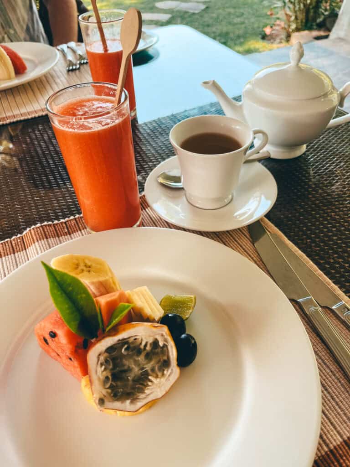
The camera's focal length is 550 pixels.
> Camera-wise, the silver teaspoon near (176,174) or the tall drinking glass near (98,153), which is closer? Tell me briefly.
That would be the tall drinking glass.
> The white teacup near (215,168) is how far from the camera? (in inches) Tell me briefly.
The white teacup near (215,168) sits about 20.4 inches away.
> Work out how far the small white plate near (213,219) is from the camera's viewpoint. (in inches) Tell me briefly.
Close to 21.1 inches.
